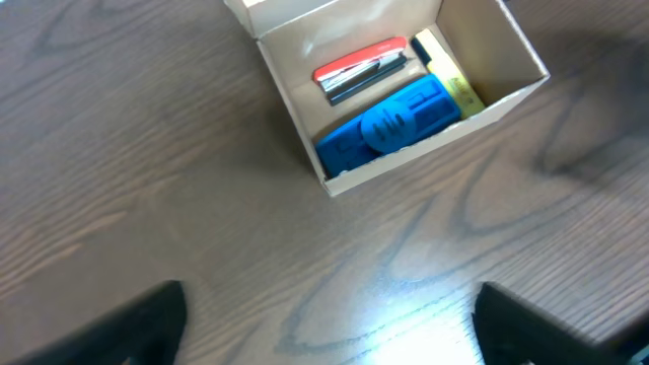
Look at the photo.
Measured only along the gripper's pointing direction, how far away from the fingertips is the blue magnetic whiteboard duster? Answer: 9.9 inches
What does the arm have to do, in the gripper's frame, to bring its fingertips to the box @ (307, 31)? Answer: left 0.7 inches, then up 2.5 inches, then forward 9.7 inches
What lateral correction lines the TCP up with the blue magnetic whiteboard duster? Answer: right 3.5 inches
